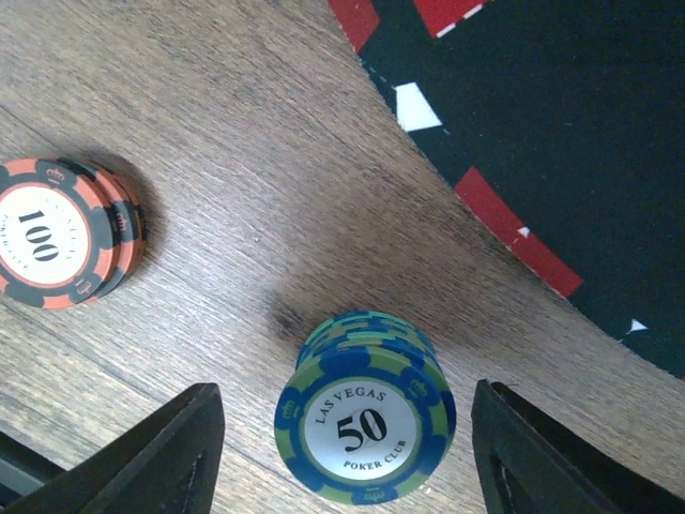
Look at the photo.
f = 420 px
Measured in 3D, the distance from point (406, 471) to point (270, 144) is 9cm.
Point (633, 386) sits 12cm from the camera.
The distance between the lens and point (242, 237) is 12cm.
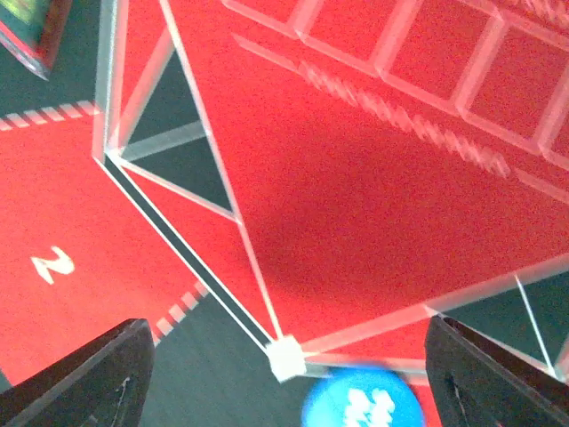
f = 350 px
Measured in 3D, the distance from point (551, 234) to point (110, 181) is 18cm.
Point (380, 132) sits 14cm from the camera.
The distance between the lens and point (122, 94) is 14cm.
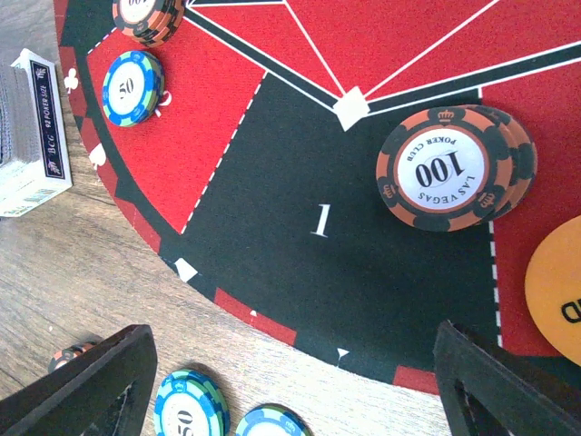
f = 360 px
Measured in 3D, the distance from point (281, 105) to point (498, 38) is 8cm.
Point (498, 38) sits 12cm from the camera.
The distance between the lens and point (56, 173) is 22cm.
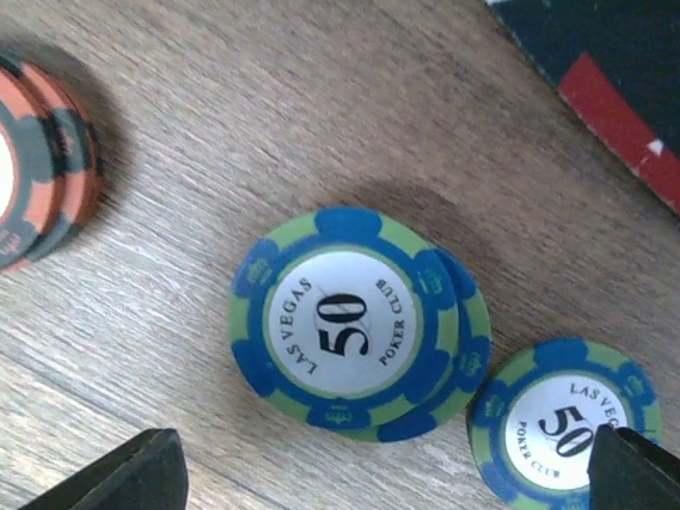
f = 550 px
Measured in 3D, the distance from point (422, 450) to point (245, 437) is 4cm.
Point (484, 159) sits 10cm from the camera.
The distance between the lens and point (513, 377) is 11cm.
